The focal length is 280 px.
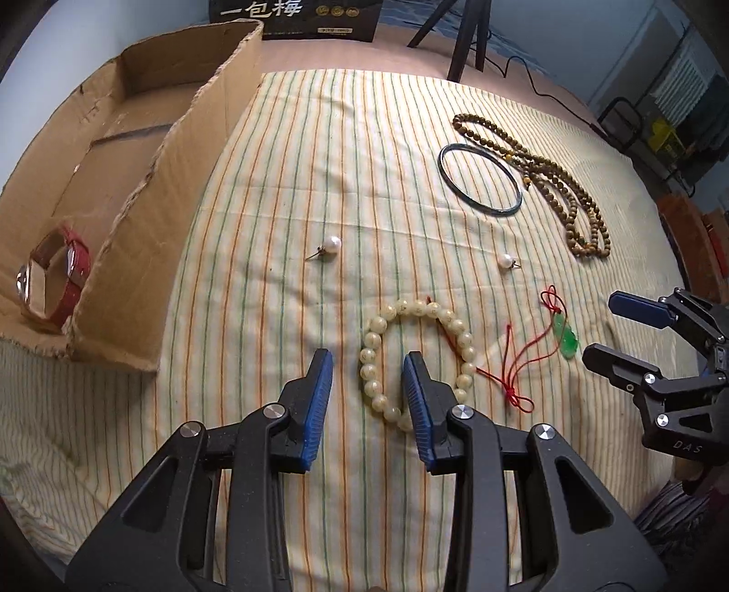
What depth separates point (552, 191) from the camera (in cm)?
19.6

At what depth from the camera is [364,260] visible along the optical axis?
140mm

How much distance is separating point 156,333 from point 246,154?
122mm

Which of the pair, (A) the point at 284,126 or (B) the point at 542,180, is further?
(B) the point at 542,180

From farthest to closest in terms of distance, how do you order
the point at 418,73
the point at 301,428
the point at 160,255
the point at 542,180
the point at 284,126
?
the point at 418,73 > the point at 542,180 > the point at 284,126 > the point at 160,255 > the point at 301,428

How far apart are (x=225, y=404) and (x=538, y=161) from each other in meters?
0.28

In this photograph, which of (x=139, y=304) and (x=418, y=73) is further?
(x=418, y=73)

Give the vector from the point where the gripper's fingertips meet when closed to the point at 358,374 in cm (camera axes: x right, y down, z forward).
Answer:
(-0.3, 0.4, -1.0)

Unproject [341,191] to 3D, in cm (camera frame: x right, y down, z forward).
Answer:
(-1.4, -5.5, 15.5)

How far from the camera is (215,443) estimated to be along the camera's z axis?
6.5cm

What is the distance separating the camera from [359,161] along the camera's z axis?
0.17m

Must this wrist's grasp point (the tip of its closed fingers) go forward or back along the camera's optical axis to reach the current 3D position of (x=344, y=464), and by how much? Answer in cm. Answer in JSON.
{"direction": "back", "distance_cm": 2.6}

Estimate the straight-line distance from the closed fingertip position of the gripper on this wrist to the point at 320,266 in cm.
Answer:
5.0

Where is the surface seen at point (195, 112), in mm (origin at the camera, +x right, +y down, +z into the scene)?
(-76, -79, 91)

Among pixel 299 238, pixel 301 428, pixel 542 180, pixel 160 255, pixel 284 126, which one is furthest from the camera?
pixel 542 180

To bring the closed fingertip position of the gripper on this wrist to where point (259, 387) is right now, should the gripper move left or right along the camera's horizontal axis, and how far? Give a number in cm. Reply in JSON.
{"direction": "left", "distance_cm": 4.6}

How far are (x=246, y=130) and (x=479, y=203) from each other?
0.561ft

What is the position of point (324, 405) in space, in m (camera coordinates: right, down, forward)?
(-0.015, 0.044, 0.097)

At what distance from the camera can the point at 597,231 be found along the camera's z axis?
0.18m

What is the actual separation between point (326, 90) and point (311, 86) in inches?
0.63

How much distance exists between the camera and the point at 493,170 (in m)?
0.19

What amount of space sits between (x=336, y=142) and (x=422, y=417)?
0.558 ft

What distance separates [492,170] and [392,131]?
0.08 meters

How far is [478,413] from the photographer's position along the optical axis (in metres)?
0.07

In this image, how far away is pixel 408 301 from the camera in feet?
0.45

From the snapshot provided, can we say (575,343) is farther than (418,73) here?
No

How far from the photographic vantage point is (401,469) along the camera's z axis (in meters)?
0.11
